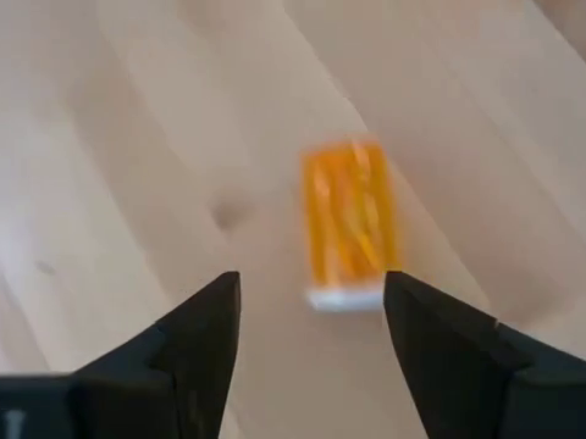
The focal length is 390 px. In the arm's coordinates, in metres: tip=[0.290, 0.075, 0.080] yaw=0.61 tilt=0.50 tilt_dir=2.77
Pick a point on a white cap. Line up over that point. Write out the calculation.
White cap: at (348, 296)
Going straight down, the gripper lands at: (348, 272)
Error right in the image ≈ 0.000 m
Error up in the image ≈ -0.010 m
Image right, in the arm's axes = (cos(yaw), sin(yaw)) = (cos(0.61), sin(0.61)) = (0.820, 0.573)
Image up, in the arm's axes = (-sin(yaw), cos(yaw)) = (-0.573, 0.820)
Move = error right × image right + error up × image up = 0.000 × (0.820, 0.573) + (-0.010) × (-0.573, 0.820) = (0.006, -0.008) m
Goal = tip + move = (0.290, 0.075) + (0.006, -0.008) = (0.296, 0.067) m
Length of the move = √(0.006² + (-0.008)²) = 0.010 m
Already lined up (within 0.02 m)? 0.010 < 0.02, so yes
